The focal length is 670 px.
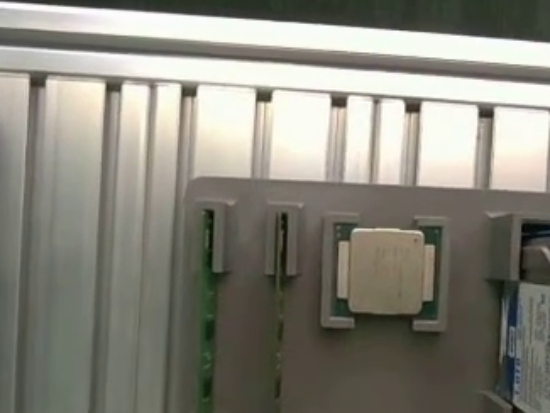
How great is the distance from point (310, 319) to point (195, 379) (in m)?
0.07

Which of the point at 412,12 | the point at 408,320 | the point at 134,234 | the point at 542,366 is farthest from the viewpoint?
the point at 412,12

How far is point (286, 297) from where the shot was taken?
34.8 centimetres

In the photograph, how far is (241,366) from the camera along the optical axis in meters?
0.35

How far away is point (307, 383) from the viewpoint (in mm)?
343

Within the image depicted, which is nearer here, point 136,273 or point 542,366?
point 542,366

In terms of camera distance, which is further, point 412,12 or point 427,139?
point 412,12

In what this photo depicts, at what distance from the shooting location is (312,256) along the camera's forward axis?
348 millimetres

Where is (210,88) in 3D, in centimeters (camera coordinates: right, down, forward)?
(-3.3, -6.2, 37.0)

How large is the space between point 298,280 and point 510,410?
12.5 centimetres

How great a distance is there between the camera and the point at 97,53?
1.228ft

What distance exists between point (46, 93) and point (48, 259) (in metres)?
0.09

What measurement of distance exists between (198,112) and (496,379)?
0.21 metres

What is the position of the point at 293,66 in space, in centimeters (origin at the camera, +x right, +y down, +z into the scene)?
(1.1, -7.4, 36.8)

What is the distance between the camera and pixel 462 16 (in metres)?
1.23

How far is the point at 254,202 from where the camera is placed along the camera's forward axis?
355mm

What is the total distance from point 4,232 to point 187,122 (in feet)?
0.37

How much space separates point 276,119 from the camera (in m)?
0.37

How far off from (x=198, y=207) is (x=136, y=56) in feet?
0.31

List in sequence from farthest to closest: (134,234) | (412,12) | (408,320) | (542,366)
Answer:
(412,12) > (134,234) > (408,320) > (542,366)

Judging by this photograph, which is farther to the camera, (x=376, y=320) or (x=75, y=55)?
(x=75, y=55)

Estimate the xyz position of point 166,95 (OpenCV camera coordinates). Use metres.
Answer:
(-0.057, -0.058, 0.371)

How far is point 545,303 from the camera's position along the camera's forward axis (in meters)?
0.27
